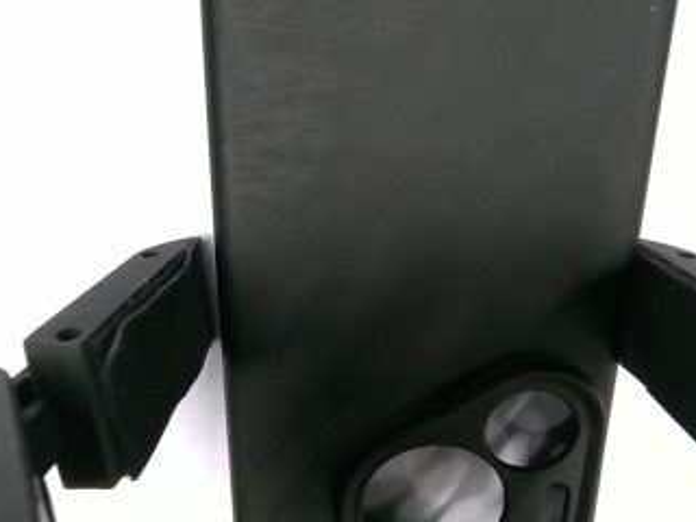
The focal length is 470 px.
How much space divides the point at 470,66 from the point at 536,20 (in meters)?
0.012

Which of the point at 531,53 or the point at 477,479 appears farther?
the point at 477,479

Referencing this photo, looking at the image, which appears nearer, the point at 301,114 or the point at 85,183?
the point at 301,114

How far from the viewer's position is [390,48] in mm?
69

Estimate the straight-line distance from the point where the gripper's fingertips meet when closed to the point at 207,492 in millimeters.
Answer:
72

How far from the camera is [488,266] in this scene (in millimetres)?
78

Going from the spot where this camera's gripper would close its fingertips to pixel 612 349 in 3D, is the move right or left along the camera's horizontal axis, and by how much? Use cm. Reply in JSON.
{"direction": "right", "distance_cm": 3.0}

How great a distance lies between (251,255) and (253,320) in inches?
0.45

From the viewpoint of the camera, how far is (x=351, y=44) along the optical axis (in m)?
0.069

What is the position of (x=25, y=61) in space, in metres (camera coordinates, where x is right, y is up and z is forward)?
(-0.058, 0.036, 0.090)

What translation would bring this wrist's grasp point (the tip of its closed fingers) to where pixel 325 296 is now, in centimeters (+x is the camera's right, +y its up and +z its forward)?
(-2.1, -0.4, -3.1)

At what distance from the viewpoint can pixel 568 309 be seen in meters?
0.080

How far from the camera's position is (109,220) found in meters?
0.097

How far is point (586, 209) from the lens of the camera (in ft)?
0.249

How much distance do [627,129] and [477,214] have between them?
0.028 meters

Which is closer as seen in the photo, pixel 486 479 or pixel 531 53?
pixel 531 53

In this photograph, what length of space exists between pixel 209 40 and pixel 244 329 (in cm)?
4.6

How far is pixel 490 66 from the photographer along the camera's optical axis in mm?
70

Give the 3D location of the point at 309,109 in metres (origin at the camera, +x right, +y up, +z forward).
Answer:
(-0.006, 0.023, 0.072)

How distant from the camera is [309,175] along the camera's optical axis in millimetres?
74

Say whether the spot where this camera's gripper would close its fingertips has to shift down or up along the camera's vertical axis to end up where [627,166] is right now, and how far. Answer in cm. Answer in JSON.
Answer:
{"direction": "up", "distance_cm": 1.8}

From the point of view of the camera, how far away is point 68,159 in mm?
94

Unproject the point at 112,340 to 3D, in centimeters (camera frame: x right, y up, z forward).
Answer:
(-3.1, -1.0, 6.4)

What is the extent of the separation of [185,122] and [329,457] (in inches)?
2.68
